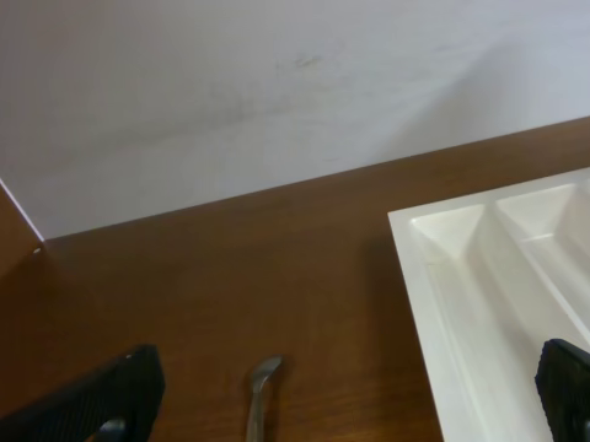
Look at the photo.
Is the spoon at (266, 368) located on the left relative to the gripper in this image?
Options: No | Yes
Yes

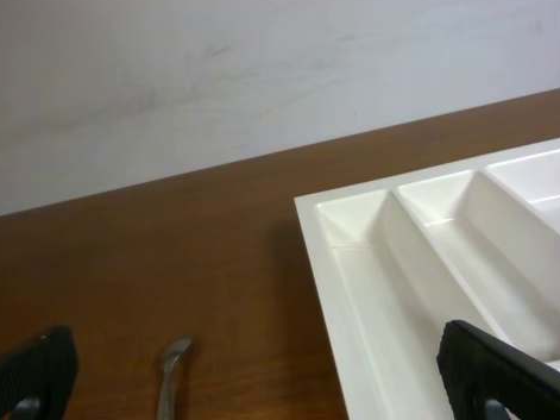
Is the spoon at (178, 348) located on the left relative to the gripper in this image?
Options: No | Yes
Yes

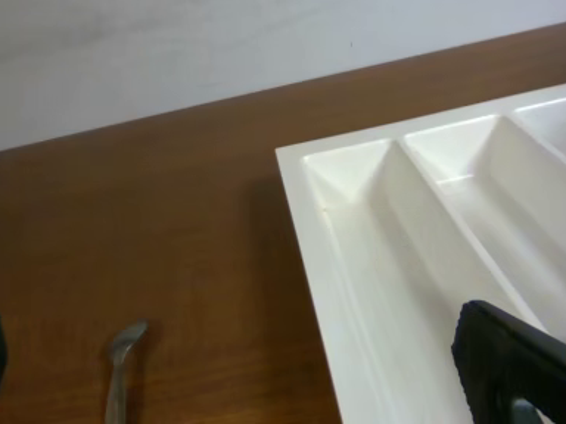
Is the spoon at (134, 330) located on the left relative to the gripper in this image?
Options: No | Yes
Yes

